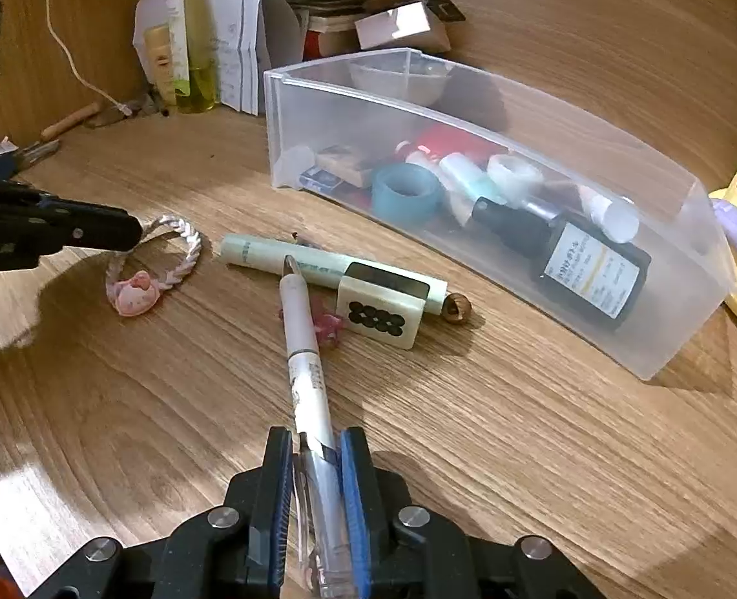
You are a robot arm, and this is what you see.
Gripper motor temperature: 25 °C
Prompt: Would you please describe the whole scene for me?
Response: A wooden surface holds a clear plastic bin with a dark bottle, a roll of blue-green tape and other small items inside. In front of it are a braided loop with a pink ornament, a pale green stick-like object and a small block with dark dots, while black gripper jaws surround a white pen. Bottles, papers and other clutter sit towards the back.

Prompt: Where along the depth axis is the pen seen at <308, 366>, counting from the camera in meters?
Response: 0.134 m.

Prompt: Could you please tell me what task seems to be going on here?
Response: Picking up or placing a pen.

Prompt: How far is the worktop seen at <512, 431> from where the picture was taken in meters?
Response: 0.142 m.

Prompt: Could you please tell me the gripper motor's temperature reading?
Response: The gripper motor temperature is 25 °C.

